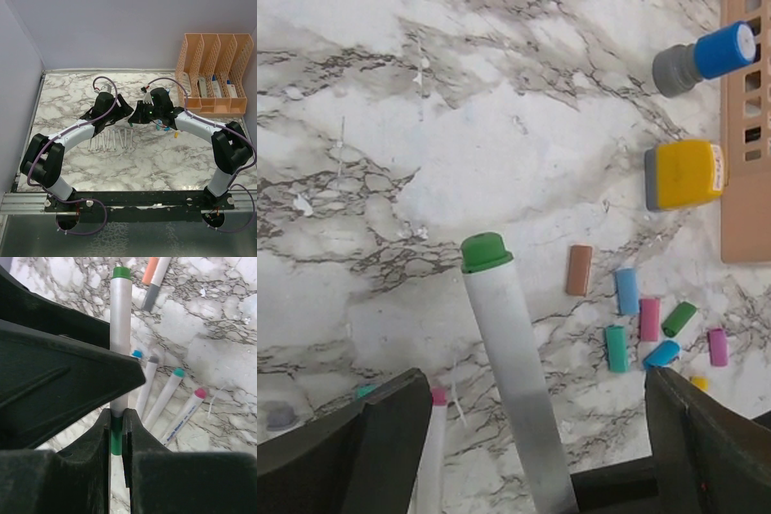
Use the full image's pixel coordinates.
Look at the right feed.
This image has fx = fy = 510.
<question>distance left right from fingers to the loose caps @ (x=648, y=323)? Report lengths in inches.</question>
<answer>2.8 in right, more or less.</answer>
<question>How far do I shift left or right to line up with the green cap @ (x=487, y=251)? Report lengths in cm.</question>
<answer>1.0 cm left or so.</answer>
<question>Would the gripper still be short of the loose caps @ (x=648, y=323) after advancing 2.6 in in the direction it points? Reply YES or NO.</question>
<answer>YES</answer>
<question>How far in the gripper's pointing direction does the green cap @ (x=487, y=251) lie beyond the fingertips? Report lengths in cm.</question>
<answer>0.8 cm along the approach axis.</answer>
